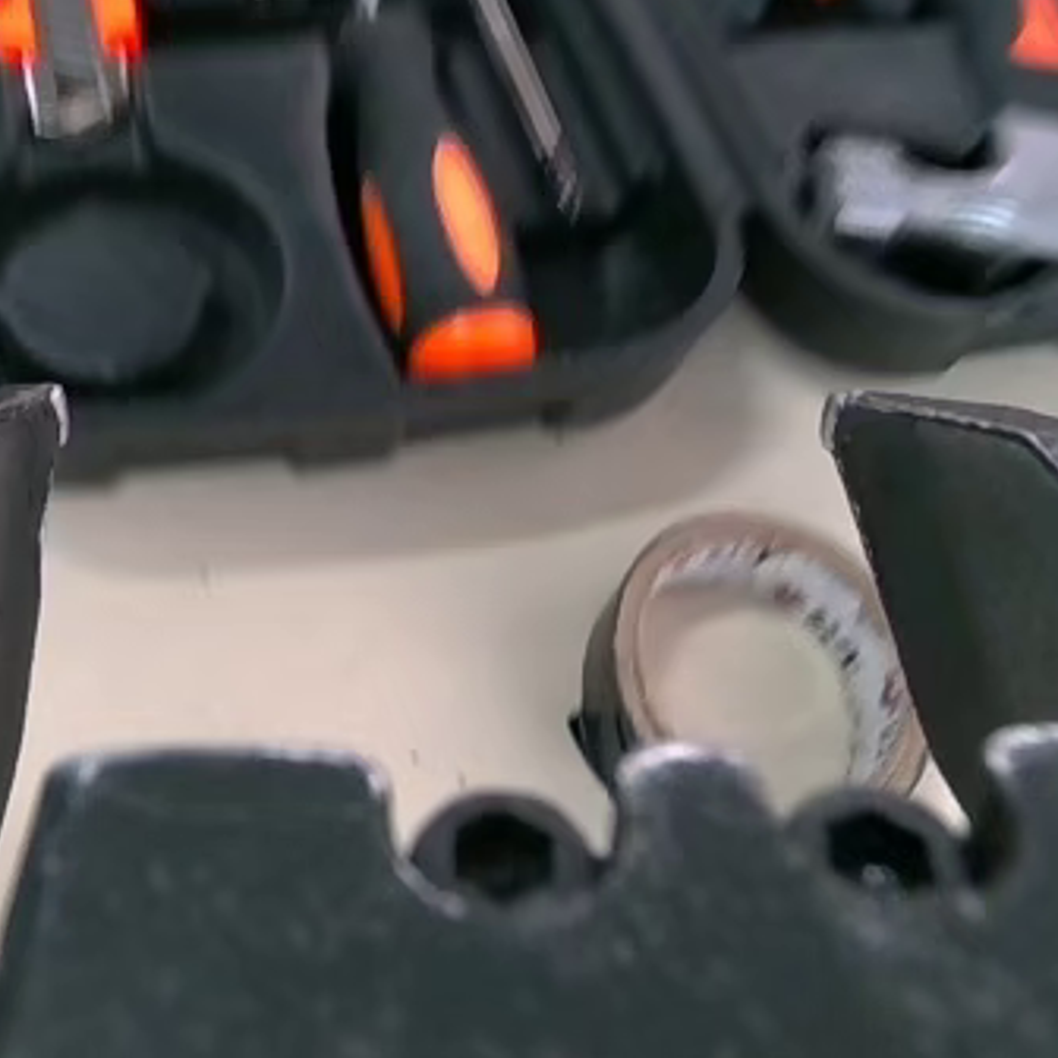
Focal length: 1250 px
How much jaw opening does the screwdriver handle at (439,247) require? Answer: 2.2 centimeters
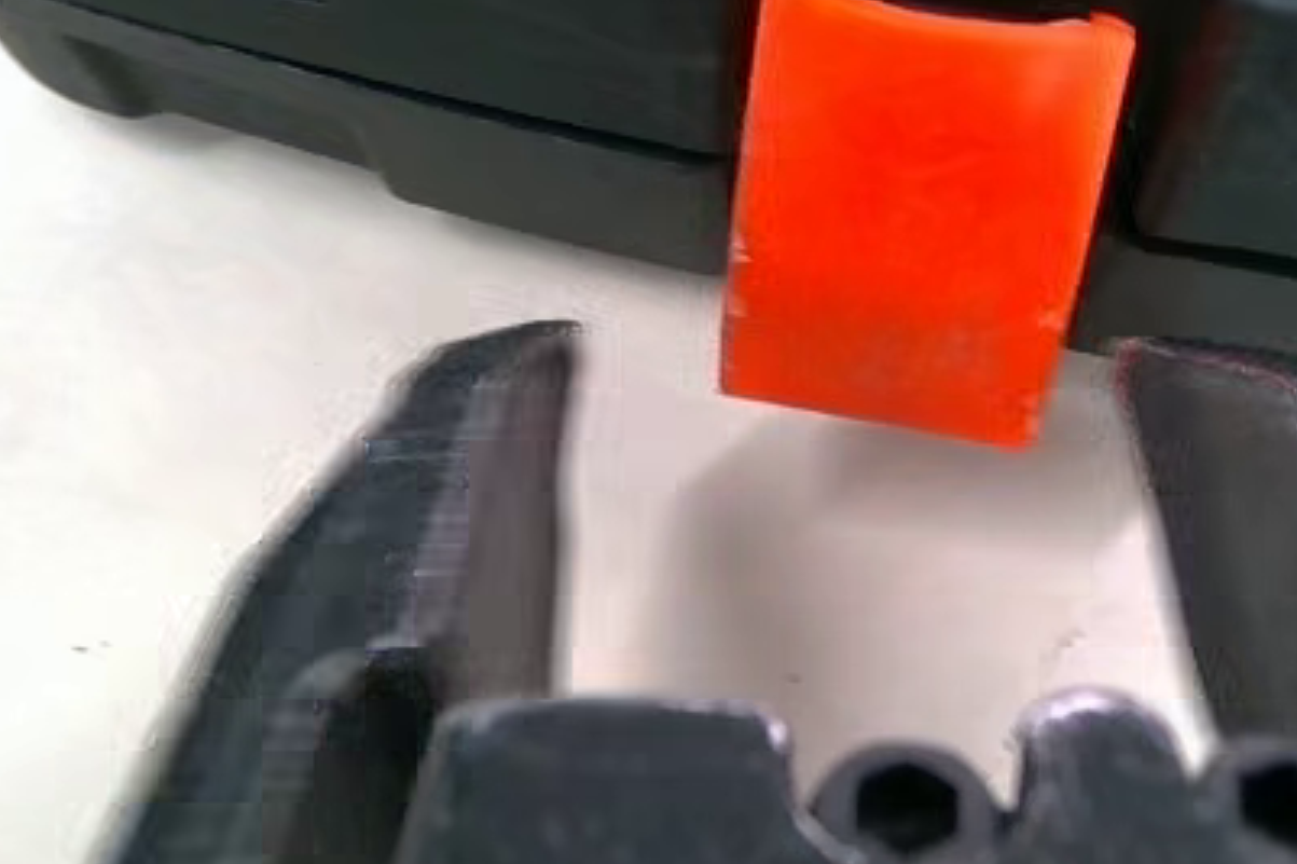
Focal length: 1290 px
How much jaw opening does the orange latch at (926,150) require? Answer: 2.7 centimeters
